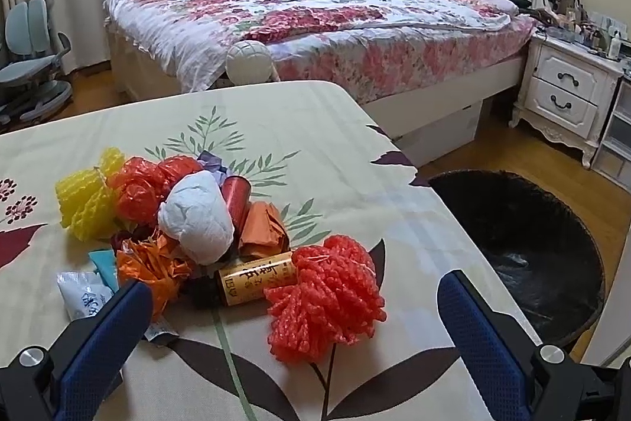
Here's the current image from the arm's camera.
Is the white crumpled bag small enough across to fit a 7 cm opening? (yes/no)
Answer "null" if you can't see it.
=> Yes.
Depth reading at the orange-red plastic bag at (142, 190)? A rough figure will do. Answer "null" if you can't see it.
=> 23 cm.
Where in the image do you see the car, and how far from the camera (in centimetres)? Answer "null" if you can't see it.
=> null
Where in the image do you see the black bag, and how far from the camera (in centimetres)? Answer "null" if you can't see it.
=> (526, 255), 44 cm
